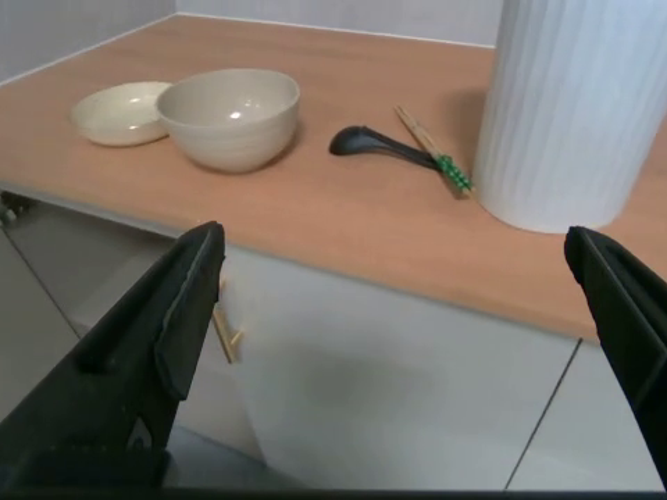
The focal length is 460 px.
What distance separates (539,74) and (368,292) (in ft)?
0.756

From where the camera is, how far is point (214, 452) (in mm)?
1062

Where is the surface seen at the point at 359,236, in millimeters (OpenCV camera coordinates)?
(25, -11, 404)

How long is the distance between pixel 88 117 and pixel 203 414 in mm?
621

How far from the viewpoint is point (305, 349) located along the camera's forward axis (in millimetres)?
550

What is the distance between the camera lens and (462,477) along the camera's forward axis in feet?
1.998

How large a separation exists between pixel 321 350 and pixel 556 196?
0.310 m

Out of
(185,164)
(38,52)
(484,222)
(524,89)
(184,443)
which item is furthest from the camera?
(184,443)

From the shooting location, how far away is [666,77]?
0.307 m

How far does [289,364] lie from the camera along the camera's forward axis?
0.592 meters

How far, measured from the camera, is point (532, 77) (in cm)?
32.8

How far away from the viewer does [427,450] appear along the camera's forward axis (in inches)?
23.70

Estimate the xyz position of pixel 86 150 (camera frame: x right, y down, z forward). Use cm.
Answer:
(-28.6, -11.6, 54.4)

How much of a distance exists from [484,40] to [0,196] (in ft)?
2.703

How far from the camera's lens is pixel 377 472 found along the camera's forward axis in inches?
28.92

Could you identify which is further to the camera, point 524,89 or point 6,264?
point 6,264

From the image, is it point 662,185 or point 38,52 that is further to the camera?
point 38,52

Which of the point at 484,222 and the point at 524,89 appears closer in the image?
the point at 524,89

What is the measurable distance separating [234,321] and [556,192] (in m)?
0.397

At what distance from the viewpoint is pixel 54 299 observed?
32.09 inches

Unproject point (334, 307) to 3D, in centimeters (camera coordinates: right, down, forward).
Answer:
(0.2, 6.0, 46.0)

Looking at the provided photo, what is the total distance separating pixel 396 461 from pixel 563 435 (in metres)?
0.292

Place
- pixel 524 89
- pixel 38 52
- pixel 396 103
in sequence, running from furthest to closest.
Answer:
pixel 38 52 → pixel 396 103 → pixel 524 89
